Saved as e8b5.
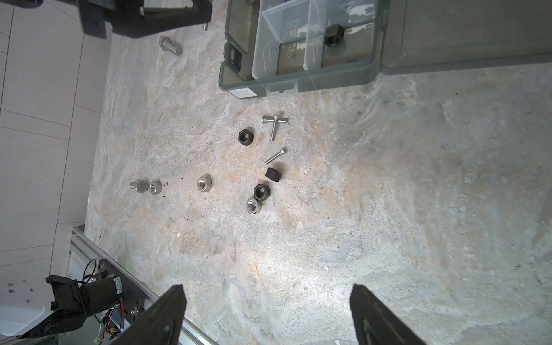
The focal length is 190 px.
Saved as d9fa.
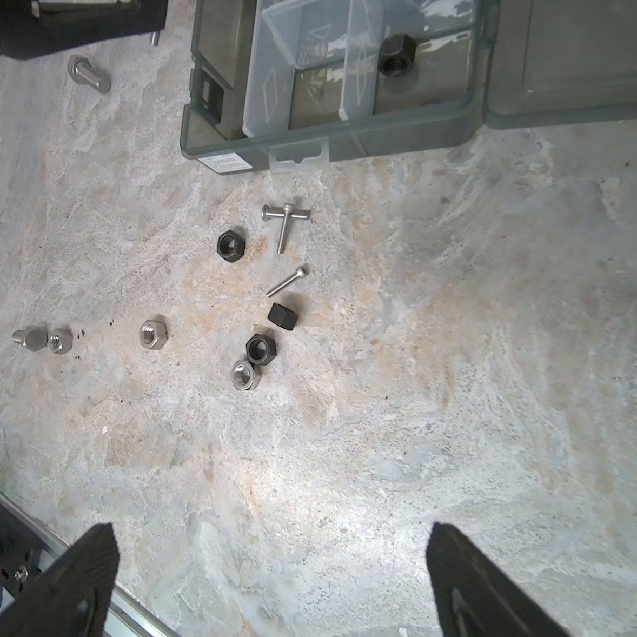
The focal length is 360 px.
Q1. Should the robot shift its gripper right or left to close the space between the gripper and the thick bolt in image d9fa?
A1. left

